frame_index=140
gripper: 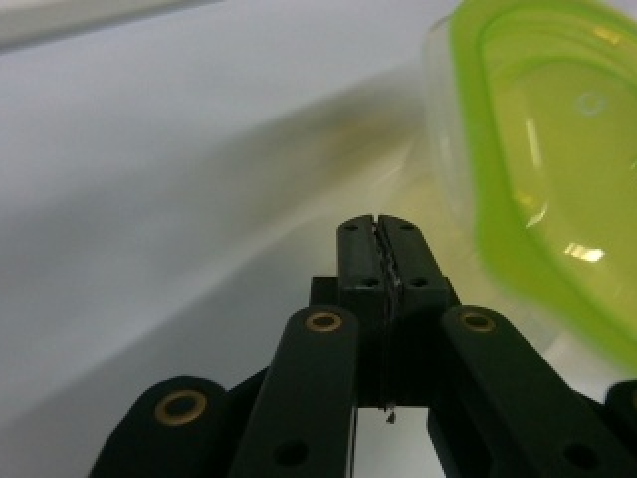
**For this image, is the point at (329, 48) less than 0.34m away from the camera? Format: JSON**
{"result": true}

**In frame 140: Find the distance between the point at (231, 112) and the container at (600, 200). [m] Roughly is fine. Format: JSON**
{"result_m": 0.15}

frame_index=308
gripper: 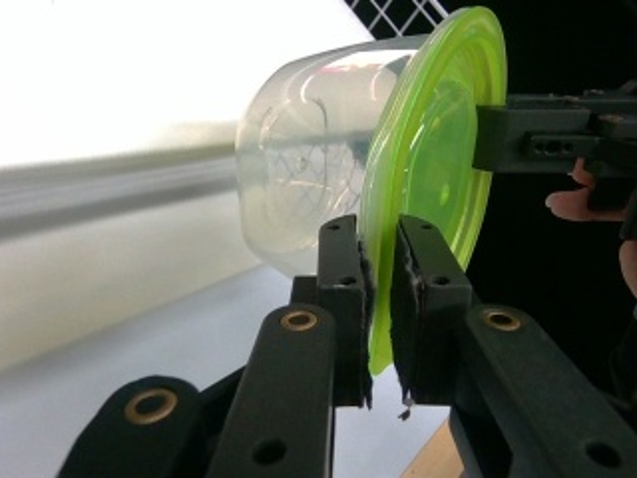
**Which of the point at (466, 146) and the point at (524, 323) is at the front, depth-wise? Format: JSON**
{"result": "point at (524, 323)"}

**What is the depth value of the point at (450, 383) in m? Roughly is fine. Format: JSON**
{"result_m": 0.08}

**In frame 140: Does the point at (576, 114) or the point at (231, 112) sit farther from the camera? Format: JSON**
{"result": "point at (576, 114)"}

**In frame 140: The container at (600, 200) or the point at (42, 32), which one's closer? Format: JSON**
{"result": "point at (42, 32)"}

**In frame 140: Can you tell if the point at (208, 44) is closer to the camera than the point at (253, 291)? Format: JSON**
{"result": false}

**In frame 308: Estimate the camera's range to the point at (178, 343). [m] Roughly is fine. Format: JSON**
{"result_m": 0.34}

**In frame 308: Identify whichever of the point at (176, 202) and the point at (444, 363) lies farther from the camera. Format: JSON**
{"result": "point at (176, 202)"}

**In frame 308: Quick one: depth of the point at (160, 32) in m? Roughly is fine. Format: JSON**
{"result_m": 0.51}

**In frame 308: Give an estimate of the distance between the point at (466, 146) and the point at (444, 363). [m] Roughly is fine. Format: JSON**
{"result_m": 0.11}

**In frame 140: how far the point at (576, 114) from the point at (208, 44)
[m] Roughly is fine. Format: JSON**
{"result_m": 0.16}

